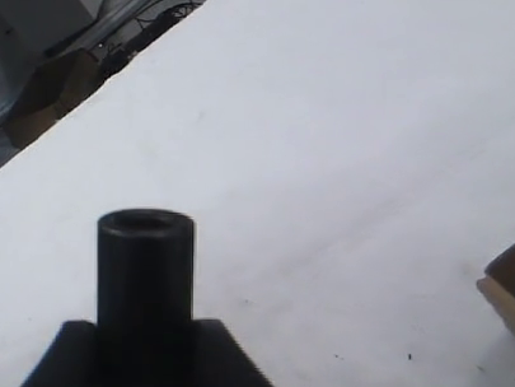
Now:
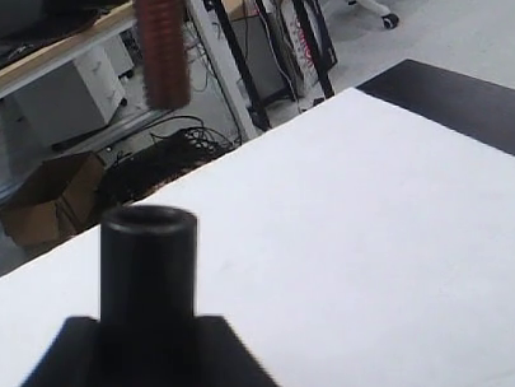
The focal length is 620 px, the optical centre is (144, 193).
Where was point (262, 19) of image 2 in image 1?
out of view
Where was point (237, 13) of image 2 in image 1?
out of view
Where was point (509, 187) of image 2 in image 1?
out of view
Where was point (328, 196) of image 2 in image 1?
[295, 29]
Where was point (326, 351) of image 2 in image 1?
[297, 173]
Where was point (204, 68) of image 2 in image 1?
out of view
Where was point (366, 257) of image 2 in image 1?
[332, 79]
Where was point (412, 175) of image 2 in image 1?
out of view
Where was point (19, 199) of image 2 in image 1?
[19, 109]
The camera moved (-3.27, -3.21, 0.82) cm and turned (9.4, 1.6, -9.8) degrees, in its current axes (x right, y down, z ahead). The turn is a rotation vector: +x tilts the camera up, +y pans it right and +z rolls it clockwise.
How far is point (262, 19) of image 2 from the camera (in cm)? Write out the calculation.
Same point in image 1: out of view, so can't triangulate
Estimated depth ≈ 230.1 cm
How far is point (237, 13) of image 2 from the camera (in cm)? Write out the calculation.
Same point in image 1: out of view, so can't triangulate
Estimated depth ≈ 239.2 cm
